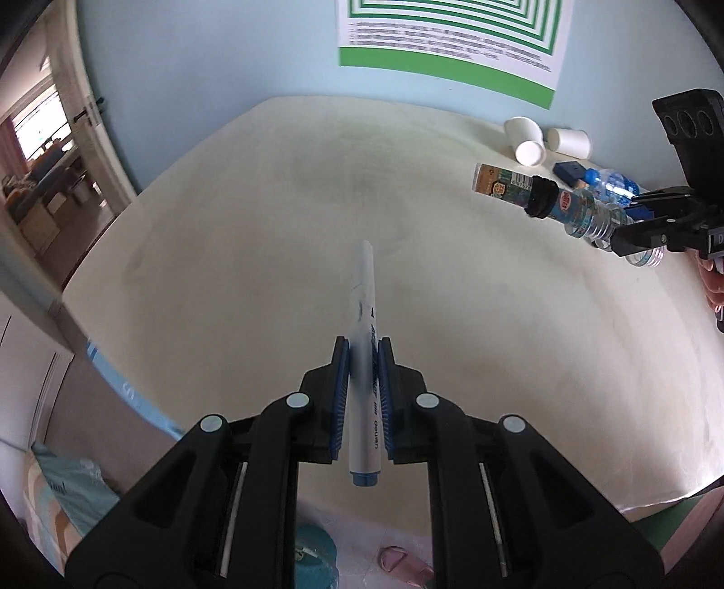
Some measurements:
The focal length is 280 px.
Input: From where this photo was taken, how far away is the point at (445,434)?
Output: 6.4 centimetres, roughly.
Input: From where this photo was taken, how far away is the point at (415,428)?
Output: 7.1 centimetres, roughly.
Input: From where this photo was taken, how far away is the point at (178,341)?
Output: 21.3 centimetres, roughly.
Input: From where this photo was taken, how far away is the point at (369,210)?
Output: 30.2 centimetres, roughly.
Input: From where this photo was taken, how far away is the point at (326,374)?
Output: 9.5 centimetres, roughly.
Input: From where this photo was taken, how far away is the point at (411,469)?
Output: 16.0 centimetres, roughly.
